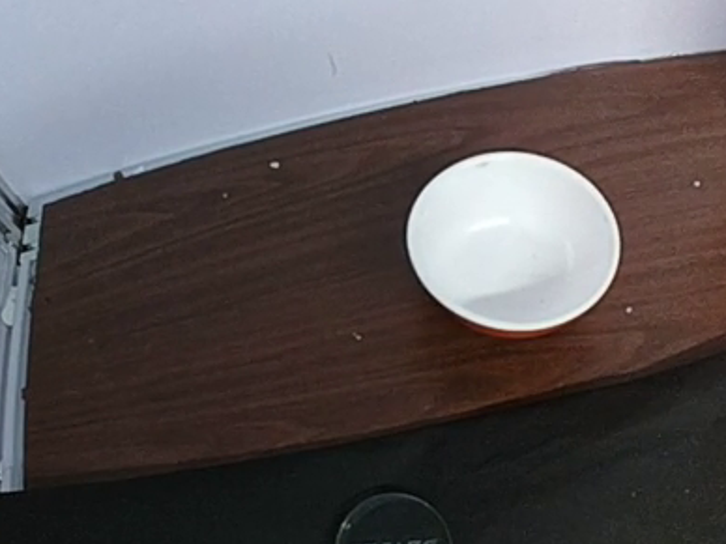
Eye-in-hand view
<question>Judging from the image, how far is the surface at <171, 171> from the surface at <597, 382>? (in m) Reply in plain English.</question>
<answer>The vector from the surface at <171, 171> to the surface at <597, 382> has a length of 0.346 metres.</answer>
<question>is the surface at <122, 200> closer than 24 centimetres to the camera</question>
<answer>no</answer>
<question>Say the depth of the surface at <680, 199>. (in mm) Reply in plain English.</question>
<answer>Along the camera's viewing axis, the surface at <680, 199> is 400 millimetres out.</answer>
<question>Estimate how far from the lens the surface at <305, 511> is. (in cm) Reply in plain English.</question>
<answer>The surface at <305, 511> has a depth from the camera of 31.7 centimetres.</answer>
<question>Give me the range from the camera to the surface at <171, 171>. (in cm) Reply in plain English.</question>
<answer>Along the camera's viewing axis, the surface at <171, 171> is 47.5 centimetres out.</answer>
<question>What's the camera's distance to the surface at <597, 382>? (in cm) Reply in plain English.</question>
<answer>The distance from the camera to the surface at <597, 382> is 34.2 centimetres.</answer>
